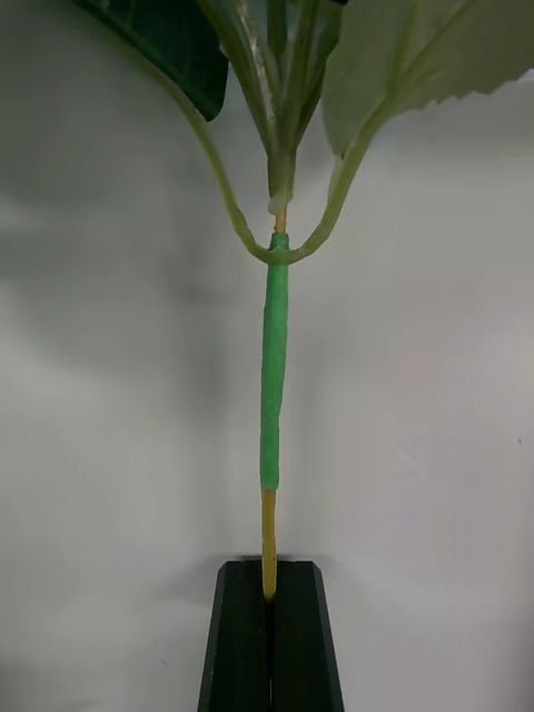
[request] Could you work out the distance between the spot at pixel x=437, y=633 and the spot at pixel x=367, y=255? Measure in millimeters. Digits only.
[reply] 102
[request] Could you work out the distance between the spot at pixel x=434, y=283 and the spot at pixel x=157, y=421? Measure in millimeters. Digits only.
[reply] 74
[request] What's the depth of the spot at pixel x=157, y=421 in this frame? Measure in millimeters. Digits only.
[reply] 104
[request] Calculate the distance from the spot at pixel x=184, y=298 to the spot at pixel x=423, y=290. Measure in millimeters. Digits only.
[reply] 56
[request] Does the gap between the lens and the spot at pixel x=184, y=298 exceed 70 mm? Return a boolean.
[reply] True
